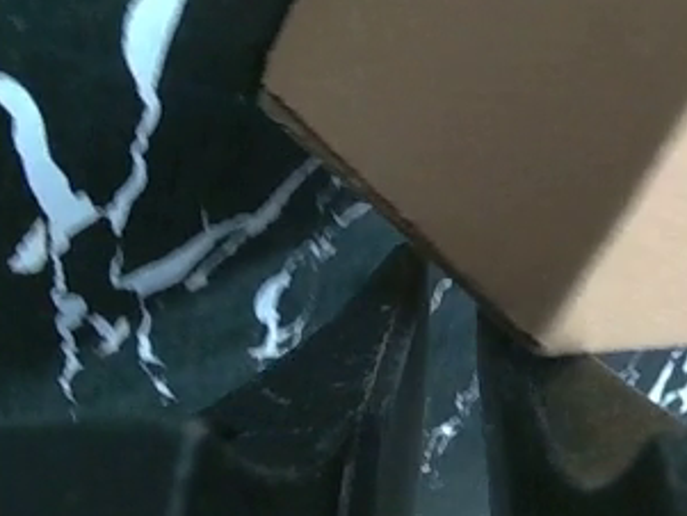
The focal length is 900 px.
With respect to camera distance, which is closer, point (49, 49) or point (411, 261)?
point (49, 49)

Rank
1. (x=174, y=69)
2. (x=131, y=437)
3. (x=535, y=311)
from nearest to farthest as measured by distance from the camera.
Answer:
1. (x=131, y=437)
2. (x=535, y=311)
3. (x=174, y=69)

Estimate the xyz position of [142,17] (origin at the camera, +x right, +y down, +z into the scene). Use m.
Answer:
(-0.025, -0.030, 0.113)

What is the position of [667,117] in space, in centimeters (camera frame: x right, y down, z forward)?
(3.2, -1.4, 8.4)

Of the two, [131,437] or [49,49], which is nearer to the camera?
[131,437]

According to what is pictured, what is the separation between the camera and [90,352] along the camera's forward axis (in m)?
0.144

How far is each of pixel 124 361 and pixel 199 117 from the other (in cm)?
4.4

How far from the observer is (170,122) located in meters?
0.125

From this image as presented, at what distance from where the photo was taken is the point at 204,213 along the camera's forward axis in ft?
0.457

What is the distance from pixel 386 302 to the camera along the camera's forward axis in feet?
0.387

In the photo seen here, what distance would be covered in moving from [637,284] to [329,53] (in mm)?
50

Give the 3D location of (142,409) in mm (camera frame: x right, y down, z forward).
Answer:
(-33, 25, 159)

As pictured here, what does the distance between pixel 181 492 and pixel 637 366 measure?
26.1 cm

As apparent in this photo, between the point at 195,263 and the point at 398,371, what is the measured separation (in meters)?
0.050

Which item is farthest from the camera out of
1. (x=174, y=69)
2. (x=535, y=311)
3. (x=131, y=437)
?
(x=174, y=69)

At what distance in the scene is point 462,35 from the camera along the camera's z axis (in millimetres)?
101

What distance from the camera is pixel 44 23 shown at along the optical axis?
0.107 m

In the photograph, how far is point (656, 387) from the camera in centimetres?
30.2

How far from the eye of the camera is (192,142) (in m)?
0.129

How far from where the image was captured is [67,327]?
0.138 metres

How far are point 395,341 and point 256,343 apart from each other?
2.46 inches

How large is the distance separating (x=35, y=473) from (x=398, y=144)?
0.257 feet
